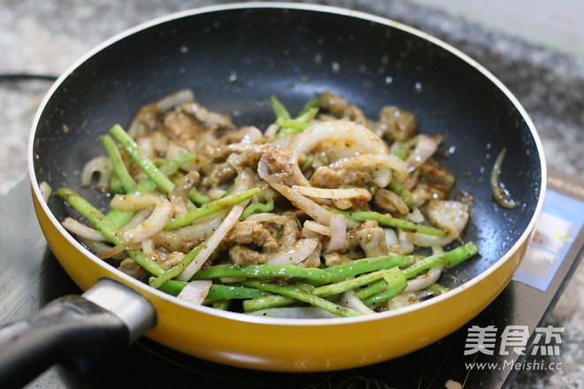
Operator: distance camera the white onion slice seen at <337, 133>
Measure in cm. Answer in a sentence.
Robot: From the lens, the white onion slice seen at <337, 133> is about 50.0 centimeters away.
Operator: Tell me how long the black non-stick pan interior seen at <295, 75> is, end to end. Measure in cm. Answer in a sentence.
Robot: The real-world length of the black non-stick pan interior seen at <295, 75> comes to approximately 26.5 centimeters.
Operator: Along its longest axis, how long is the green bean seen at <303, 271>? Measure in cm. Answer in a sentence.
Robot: Judging from the image, the green bean seen at <303, 271> is about 9.9 centimeters long.
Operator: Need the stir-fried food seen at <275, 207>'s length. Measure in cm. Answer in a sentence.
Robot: At its longest, the stir-fried food seen at <275, 207> measures roughly 20.2 centimeters.
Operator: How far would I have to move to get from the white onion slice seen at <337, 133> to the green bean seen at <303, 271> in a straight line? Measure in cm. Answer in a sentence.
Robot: A string stretched from the white onion slice seen at <337, 133> to the green bean seen at <303, 271> would measure 9.3 centimeters.
